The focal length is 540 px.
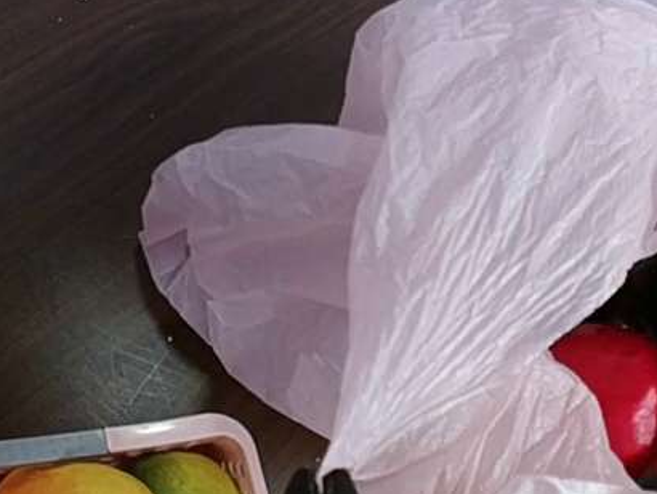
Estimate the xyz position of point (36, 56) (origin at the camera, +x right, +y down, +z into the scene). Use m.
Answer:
(-0.221, -0.141, 0.349)

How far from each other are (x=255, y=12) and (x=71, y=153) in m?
0.21

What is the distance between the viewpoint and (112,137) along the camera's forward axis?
0.35 metres

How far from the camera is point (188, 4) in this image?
42.1 centimetres

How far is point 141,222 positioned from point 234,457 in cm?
16.9

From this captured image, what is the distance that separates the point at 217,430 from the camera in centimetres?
22.8

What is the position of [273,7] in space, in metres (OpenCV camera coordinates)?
(-0.050, -0.217, 0.456)

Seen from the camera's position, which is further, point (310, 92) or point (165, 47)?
point (310, 92)

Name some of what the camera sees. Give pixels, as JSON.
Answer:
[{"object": "red apple", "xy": [620, 388]}]

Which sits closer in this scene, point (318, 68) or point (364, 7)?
point (318, 68)

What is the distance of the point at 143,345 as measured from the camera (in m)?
0.31

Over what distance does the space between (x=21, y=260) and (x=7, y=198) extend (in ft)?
0.15

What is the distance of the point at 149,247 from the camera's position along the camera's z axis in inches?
12.55

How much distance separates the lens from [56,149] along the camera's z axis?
13.02 inches

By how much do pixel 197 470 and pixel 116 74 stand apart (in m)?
0.29

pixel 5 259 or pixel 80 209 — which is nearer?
pixel 5 259

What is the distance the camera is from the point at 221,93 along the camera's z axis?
39.8 cm

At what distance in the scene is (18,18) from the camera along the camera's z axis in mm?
353
